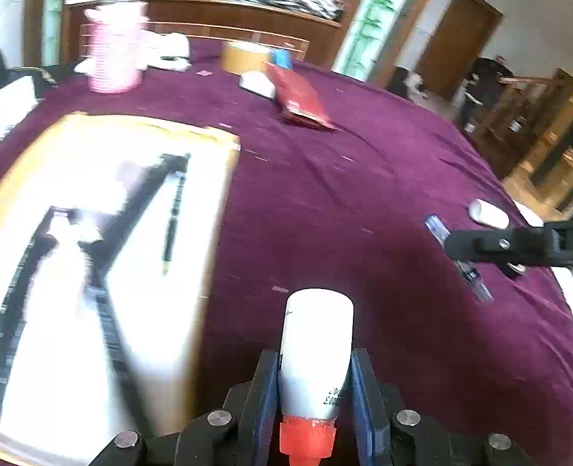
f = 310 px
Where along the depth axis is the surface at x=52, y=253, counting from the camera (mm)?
About 185 mm
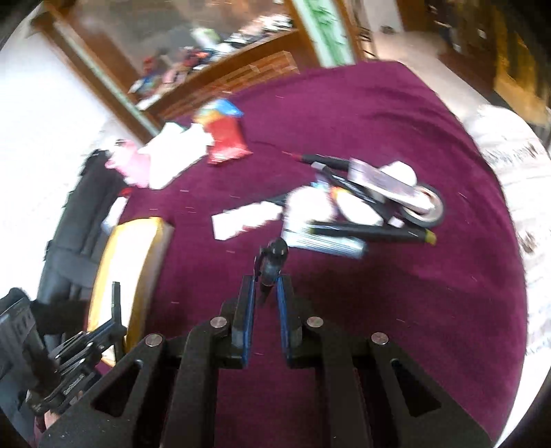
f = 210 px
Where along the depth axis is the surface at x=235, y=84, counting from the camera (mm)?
About 1015 mm
